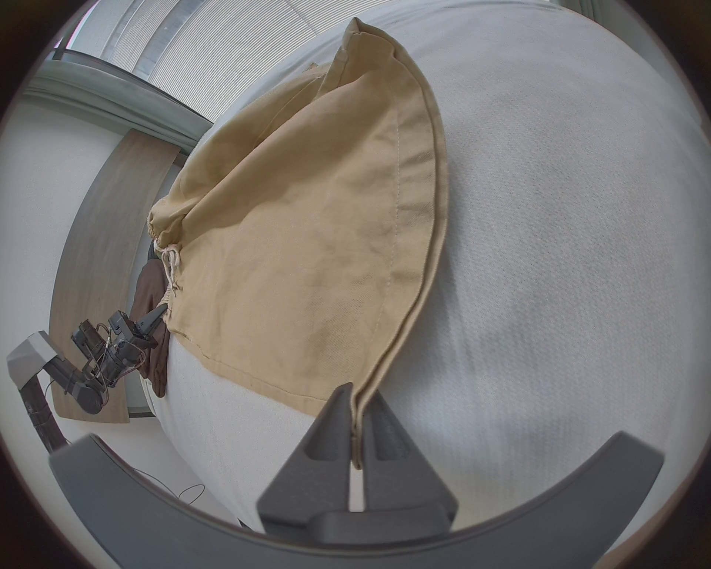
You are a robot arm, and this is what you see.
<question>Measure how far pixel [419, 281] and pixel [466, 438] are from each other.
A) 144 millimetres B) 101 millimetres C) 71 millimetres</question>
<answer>C) 71 millimetres</answer>
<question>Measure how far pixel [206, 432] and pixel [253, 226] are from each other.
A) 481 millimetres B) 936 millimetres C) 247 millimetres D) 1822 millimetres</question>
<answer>C) 247 millimetres</answer>
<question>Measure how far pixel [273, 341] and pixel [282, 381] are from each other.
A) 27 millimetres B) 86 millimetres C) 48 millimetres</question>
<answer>A) 27 millimetres</answer>
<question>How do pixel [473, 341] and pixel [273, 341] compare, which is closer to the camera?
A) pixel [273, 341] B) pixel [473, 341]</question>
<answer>B) pixel [473, 341]</answer>
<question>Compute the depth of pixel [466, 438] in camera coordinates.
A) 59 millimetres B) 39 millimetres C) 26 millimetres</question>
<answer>A) 59 millimetres</answer>
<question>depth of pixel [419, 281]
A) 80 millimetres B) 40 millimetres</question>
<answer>A) 80 millimetres</answer>
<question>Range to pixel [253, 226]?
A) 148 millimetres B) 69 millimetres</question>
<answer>A) 148 millimetres</answer>
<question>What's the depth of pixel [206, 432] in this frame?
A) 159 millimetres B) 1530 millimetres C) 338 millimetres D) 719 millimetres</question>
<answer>A) 159 millimetres</answer>
